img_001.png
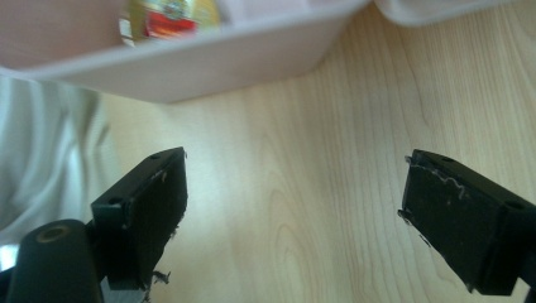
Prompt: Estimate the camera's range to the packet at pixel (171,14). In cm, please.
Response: 19.7 cm.

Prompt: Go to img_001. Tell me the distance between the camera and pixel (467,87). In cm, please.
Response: 21.3 cm.

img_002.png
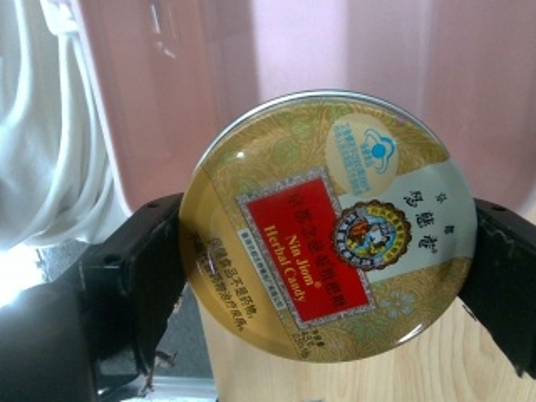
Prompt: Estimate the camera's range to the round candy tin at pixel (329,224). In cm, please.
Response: 8.0 cm.

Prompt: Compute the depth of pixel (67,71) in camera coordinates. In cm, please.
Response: 24.9 cm.

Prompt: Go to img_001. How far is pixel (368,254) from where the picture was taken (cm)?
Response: 22.4 cm.

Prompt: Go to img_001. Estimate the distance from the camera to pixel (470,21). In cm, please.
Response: 21.0 cm.

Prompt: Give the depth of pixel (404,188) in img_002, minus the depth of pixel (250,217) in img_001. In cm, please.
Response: -14.9 cm.

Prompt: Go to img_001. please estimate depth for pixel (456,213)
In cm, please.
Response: 7.3 cm.

